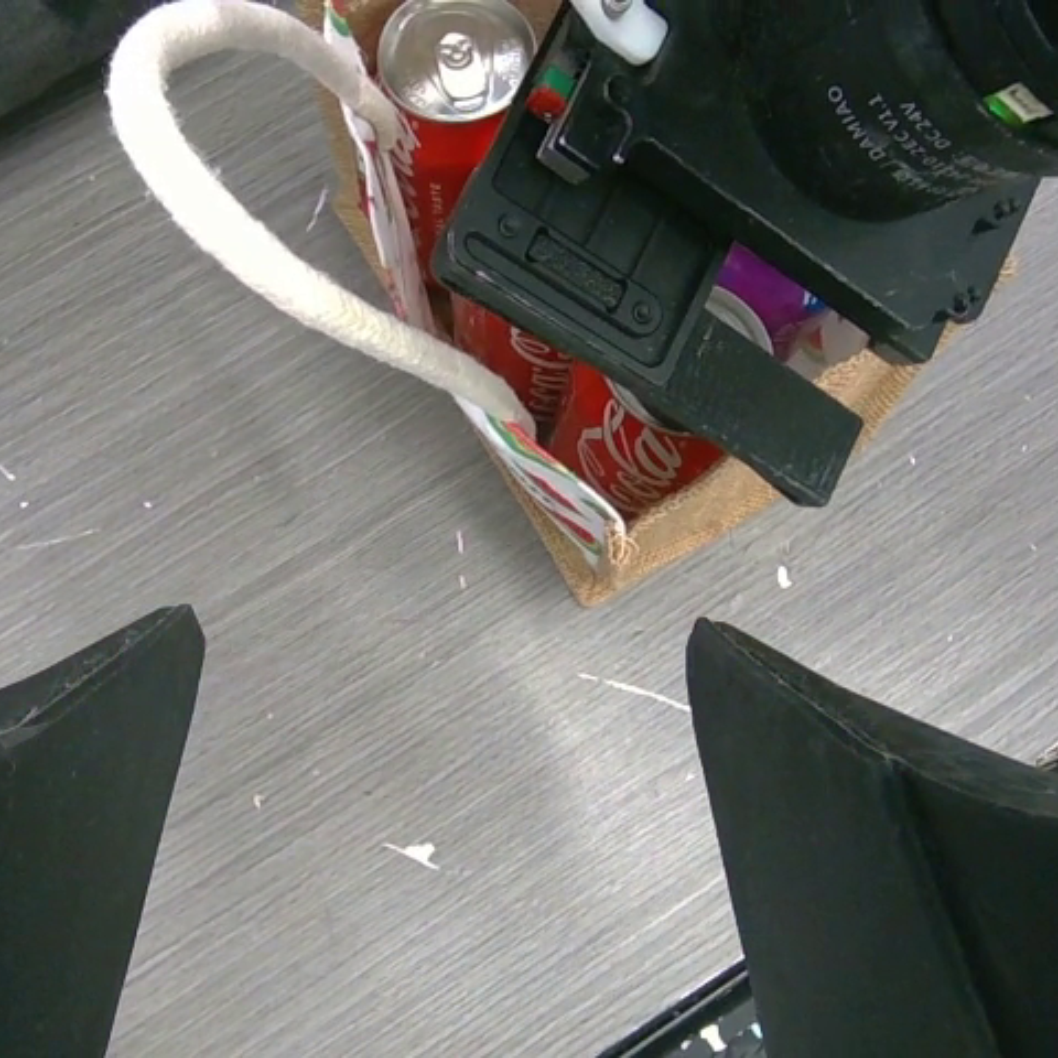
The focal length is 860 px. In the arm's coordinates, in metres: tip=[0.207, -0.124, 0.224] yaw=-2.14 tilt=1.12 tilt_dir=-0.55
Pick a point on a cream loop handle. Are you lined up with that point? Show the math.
Cream loop handle: pixel (186, 31)
Spot straight below the gripper: (466, 693)
Gap right in the image ≈ -0.051 m
Gap up in the image ≈ 0.117 m
Image right, in the arm's axes = (cos(yaw), sin(yaw)) = (cos(-2.14), sin(-2.14)) = (-0.539, -0.842)
Image up, in the arm's axes = (-sin(yaw), cos(yaw)) = (0.842, -0.539)
Move = gap right * image right + gap up * image up = -0.051 * (-0.539, -0.842) + 0.117 * (0.842, -0.539) = (0.126, -0.020) m
Target = tip + move = (0.207, -0.124) + (0.126, -0.020) = (0.333, -0.144) m
Distance to move = sqrt(0.126^2 + (-0.020)^2) = 0.128 m
Lined up (within 0.02 m)? 0.128 >= 0.02, so no
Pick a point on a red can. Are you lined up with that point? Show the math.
Red can: pixel (450, 56)
Spot straight below the gripper: (466, 693)
Gap right in the image ≈ -0.003 m
Gap up in the image ≈ 0.203 m
Image right, in the arm's axes = (cos(yaw), sin(yaw)) = (cos(-2.14), sin(-2.14)) = (-0.539, -0.842)
Image up, in the arm's axes = (-sin(yaw), cos(yaw)) = (0.842, -0.539)
Move = gap right * image right + gap up * image up = -0.003 * (-0.539, -0.842) + 0.203 * (0.842, -0.539) = (0.173, -0.107) m
Target = tip + move = (0.207, -0.124) + (0.173, -0.107) = (0.380, -0.231) m
Distance to move = sqrt(0.173^2 + (-0.107)^2) = 0.203 m
Lined up (within 0.02 m)? 0.203 >= 0.02, so no
